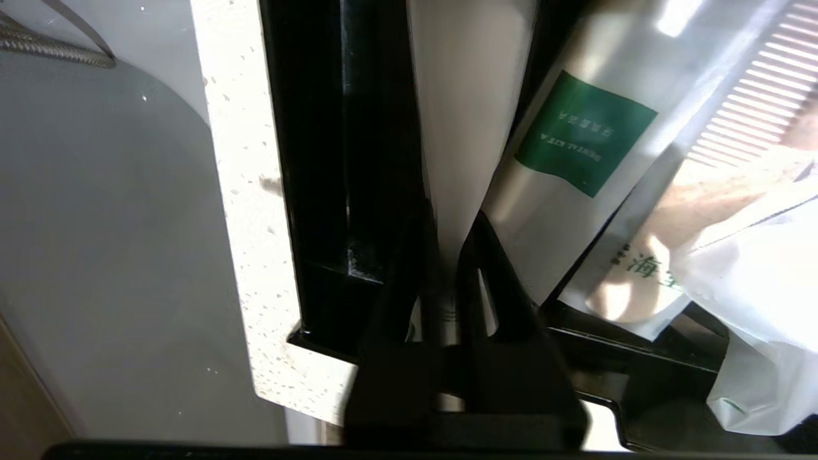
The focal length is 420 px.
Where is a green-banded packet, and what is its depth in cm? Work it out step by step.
Location: (585, 135)
Opposite edges: (560, 178), (609, 92)
Apparent span = sqrt((609 - 560)^2 + (178 - 92)^2) = 99 px
True span: about 2.7 cm
Depth = focal length * true span / apparent span = 420 * 2.7 / 99 = 11.5 cm
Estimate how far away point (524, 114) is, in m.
0.124
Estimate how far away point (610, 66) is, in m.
0.105
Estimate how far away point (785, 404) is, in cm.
12.1
